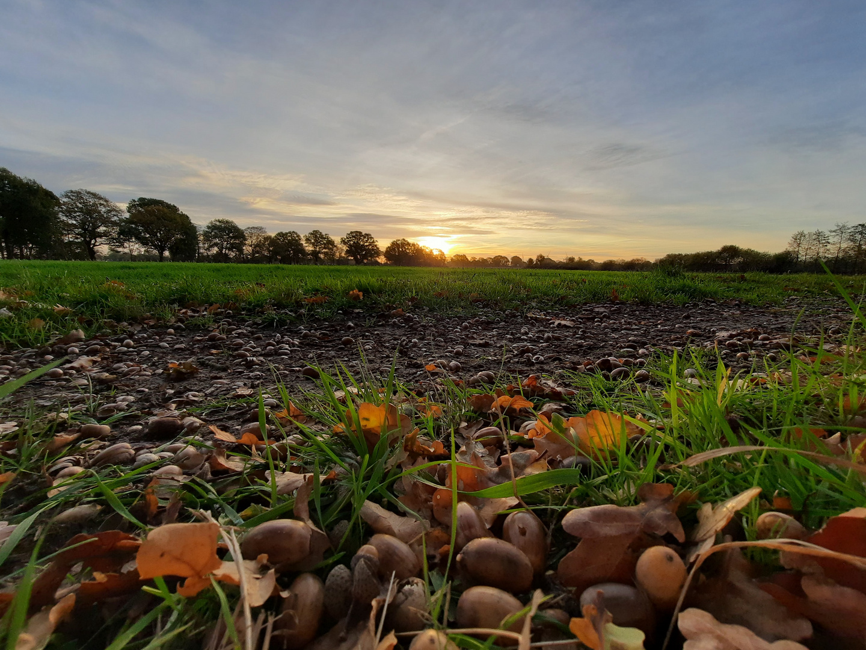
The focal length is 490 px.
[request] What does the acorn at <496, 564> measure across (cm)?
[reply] 1.7 cm
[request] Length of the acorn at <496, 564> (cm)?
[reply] 2.7 cm
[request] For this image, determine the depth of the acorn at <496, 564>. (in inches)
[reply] 6.8 in
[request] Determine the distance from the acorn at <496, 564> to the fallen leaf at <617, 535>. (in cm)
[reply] 4.4 cm
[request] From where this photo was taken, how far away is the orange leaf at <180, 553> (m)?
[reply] 0.162 m
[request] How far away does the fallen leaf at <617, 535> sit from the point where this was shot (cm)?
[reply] 17.3 cm
